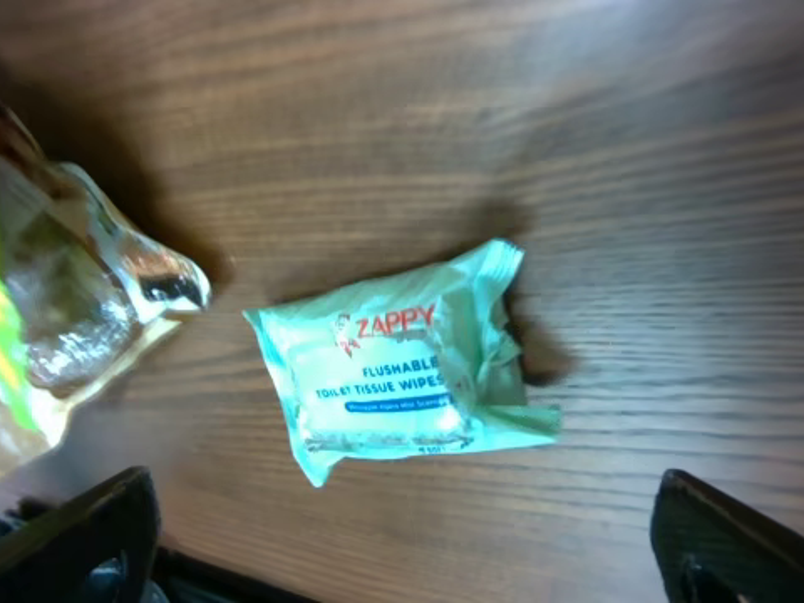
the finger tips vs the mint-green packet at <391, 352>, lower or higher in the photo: lower
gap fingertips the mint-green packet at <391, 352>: 87 mm
